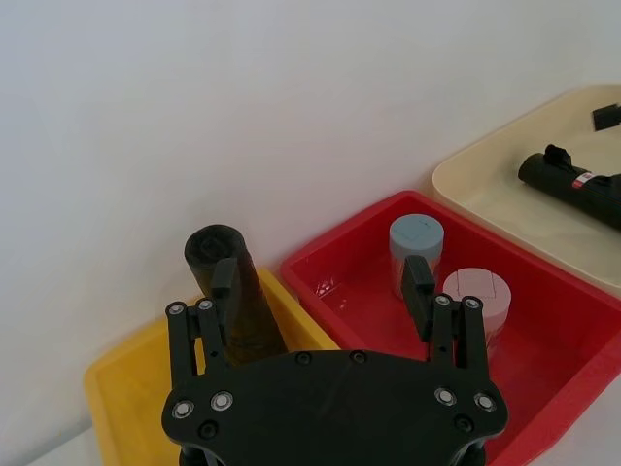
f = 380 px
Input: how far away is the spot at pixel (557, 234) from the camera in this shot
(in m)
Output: I'd estimate 0.442 metres.
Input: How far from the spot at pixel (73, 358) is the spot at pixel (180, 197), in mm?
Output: Around 167 millimetres, point to point.
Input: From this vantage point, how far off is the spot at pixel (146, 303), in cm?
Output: It's about 33.2 centimetres away.
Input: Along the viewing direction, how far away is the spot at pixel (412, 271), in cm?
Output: 16.4 centimetres, roughly.
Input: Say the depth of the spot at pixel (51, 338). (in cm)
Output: Its depth is about 29.9 centimetres.
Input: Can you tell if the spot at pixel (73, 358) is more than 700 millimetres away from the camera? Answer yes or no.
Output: No
